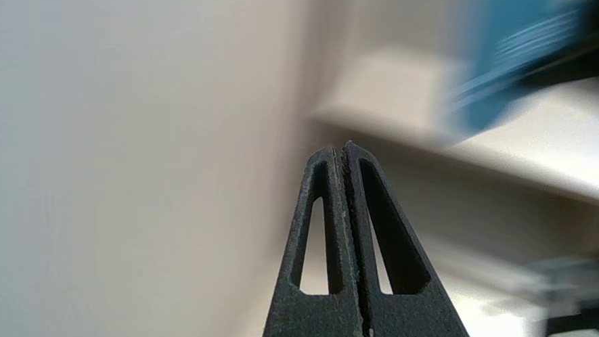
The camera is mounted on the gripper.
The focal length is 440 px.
1. Please compare the spot at [9, 97] and the spot at [164, 265] and say which is nearer to the camera.
spot at [9, 97]
2. Please tell me whether the spot at [154, 269] or the spot at [69, 101] is farther from the camera.
spot at [154, 269]
3. Could you estimate how far the spot at [126, 327] is from the camera (inches)?
20.4
4. Depth estimate for the spot at [135, 163], please. [inches]
18.5
5. Could you estimate how far the spot at [80, 295] is from the camera (inches)?
16.8
6. Distance, the spot at [164, 265] to the spot at [80, 295] (inches)?
5.9
